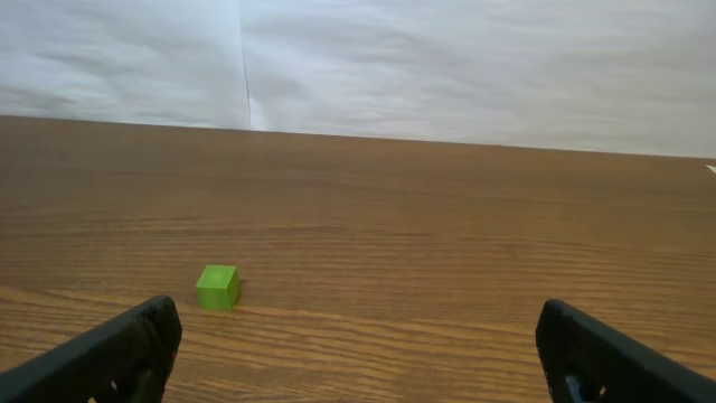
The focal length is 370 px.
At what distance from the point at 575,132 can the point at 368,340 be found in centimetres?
54.4

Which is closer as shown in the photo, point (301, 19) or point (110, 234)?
point (110, 234)

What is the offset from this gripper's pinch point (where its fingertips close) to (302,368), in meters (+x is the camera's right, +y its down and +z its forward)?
(-0.040, 0.090, 0.171)

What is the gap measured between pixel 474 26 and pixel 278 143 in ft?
1.17

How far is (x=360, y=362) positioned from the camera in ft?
0.91

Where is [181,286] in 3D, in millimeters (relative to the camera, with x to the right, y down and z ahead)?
(-161, 74, 337)

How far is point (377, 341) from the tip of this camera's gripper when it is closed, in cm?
21.0

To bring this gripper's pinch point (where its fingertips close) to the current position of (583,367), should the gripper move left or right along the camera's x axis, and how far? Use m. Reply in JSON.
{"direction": "right", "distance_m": 0.049}

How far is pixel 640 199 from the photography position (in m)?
0.50

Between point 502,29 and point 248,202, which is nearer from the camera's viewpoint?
point 248,202

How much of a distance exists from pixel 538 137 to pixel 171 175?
23.28 inches

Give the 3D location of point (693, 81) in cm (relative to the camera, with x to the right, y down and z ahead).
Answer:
(52.0, -19.2, 56.3)

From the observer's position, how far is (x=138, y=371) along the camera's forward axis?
83 mm

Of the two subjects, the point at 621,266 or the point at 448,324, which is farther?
the point at 621,266

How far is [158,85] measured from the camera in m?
0.62

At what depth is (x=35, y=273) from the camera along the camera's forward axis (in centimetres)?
34.2

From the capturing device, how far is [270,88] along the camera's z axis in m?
0.61

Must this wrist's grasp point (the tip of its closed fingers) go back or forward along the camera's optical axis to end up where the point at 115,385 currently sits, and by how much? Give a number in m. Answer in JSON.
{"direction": "back", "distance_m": 0.023}

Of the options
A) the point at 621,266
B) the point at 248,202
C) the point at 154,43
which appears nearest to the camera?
the point at 621,266

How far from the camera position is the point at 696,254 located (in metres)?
0.40

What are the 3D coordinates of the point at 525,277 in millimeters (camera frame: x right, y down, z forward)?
(168, 71, 363)

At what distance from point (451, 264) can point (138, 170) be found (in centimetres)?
44.7

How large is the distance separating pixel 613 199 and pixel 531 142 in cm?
18.0

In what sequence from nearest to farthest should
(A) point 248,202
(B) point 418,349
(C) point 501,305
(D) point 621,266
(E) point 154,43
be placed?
1. (B) point 418,349
2. (C) point 501,305
3. (D) point 621,266
4. (A) point 248,202
5. (E) point 154,43

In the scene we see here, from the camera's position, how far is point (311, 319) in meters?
0.31

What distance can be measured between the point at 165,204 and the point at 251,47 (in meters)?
0.29

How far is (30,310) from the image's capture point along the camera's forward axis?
305 millimetres
